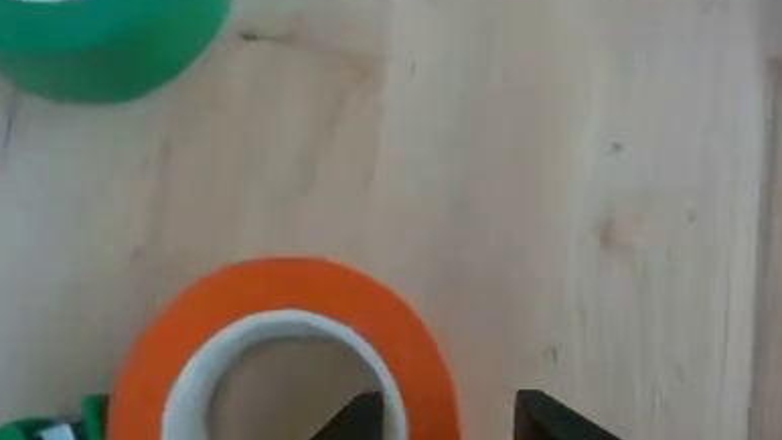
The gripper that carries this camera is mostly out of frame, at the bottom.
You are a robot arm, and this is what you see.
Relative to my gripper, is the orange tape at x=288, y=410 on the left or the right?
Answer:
Should be left.
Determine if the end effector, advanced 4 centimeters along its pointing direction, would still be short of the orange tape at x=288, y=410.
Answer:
No.
